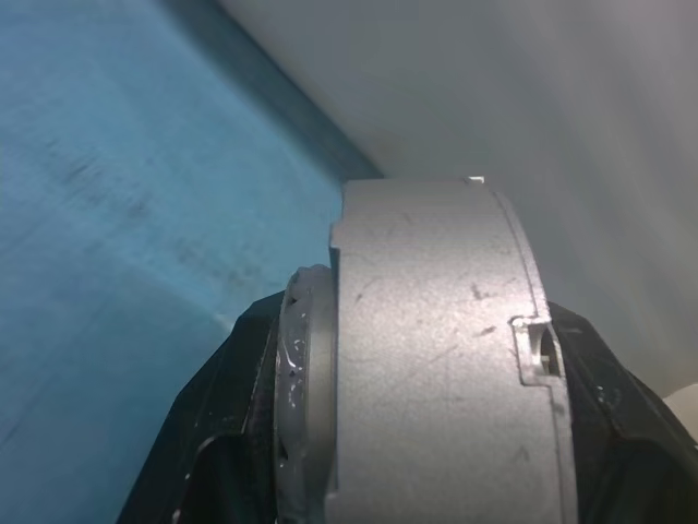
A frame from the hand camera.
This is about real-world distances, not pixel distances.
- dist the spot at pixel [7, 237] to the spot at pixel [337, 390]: 13.6 cm
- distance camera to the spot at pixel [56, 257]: 14.5 cm
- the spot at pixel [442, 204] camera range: 7.5 cm
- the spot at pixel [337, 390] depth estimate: 5.9 cm
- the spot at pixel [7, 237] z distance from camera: 13.6 cm
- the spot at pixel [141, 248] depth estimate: 17.7 cm
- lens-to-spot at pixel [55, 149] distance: 17.4 cm
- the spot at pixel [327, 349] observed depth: 6.7 cm
